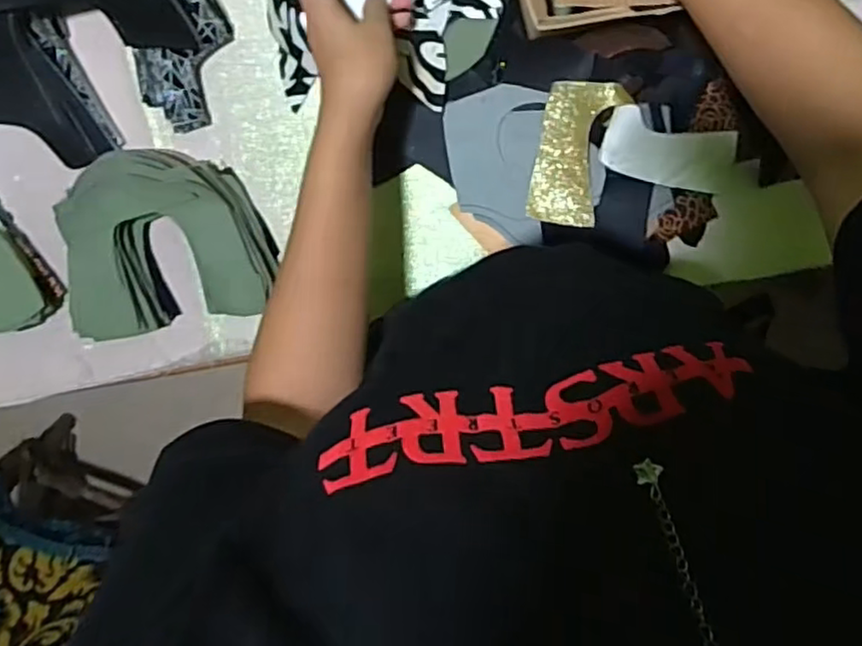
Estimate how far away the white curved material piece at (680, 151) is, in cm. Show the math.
Endpoints: (601, 144), (744, 184)
True size ~ 11.8 cm
Size in the image = sqrt((744 - 601)**2 + (184 - 144)**2) = 148 px
Focal length ~ 670 px
Distance = focal length * true size / size in the image = 670 * 11.8 / 148 = 53.4 cm
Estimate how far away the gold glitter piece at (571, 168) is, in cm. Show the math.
Endpoints: (596, 82), (551, 224)
True size ~ 11.7 cm
Size in the image = sqrt((596 - 551)**2 + (224 - 82)**2) = 149 px
Distance = focal length * true size / size in the image = 670 * 11.7 / 149 = 52.6 cm
